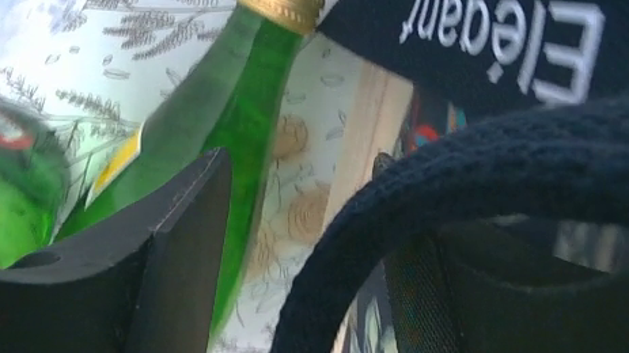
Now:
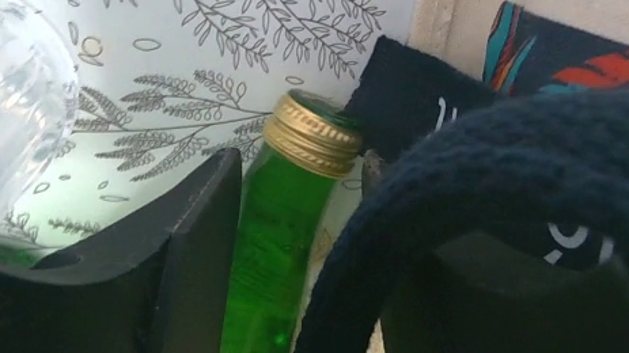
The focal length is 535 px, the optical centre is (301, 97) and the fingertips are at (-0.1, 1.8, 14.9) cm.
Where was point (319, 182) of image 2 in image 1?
[287, 36]
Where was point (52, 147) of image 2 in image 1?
[64, 21]
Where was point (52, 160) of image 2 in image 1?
[64, 33]
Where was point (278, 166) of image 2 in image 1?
[248, 23]
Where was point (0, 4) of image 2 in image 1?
out of view
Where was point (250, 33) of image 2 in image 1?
out of view
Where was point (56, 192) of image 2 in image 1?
[65, 64]
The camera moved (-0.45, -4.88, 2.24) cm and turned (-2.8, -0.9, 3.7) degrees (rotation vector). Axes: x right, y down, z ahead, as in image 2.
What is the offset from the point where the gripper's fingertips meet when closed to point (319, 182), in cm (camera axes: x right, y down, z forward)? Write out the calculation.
In image 1: (287, 36)
Lens distortion: small
Corrected for the turn = (287, 36) rotated by (2.8, 0.9, -3.7) degrees = (291, 10)
Shift in y = 10 - 182 = -172 px
Pixels from centre = 10 - 97 = -87 px
Depth = (focal length × move down - pixels from centre × move ahead) / shift = (535 × (-4.88) - (-87) × 2.24) / (-172) = (-2610.8 - (-194.88)) / (-172) = -2415.92 / (-172) = 14.0 cm
Right of the camera = (x - centre x) × depth / focal length = (319 - 301) × 14.0 / 535 = 0.5 cm
Down from the camera = (y - centre y) × depth / focal length = (182 - 97) × 14.0 / 535 = 2.2 cm
Offset = (right, down, depth) - fingertips = (0.5, 2.2, 14.0) - (-0.1, 1.8, 14.9) = (0.6, 0.4, -0.9) cm
Would closing now pinch that exact spot? yes
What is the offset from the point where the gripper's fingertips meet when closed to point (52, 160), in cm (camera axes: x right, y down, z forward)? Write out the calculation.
In image 1: (64, 33)
Lens distortion: small
Corrected for the turn = (64, 33) rotated by (2.8, 0.9, -3.7) degrees = (68, 22)
Shift in y = 22 - 160 = -138 px
Pixels from centre = 22 - 97 = -75 px
Depth = (focal length × move down - pixels from centre × move ahead) / shift = (535 × (-4.88) - (-75) × 2.24) / (-138) = (-2610.8 - (-168)) / (-138) = -2442.8 / (-138) = 17.7 cm
Right of the camera = (x - centre x) × depth / focal length = (52 - 301) × 17.7 / 535 = -8.2 cm
Down from the camera = (y - centre y) × depth / focal length = (160 - 97) × 17.7 / 535 = 2.1 cm
Offset = (right, down, depth) - fingertips = (-8.2, 2.1, 17.7) - (-0.1, 1.8, 14.9) = (-8.1, 0.3, 2.8) cm
Would closing now pinch that exact spot? no
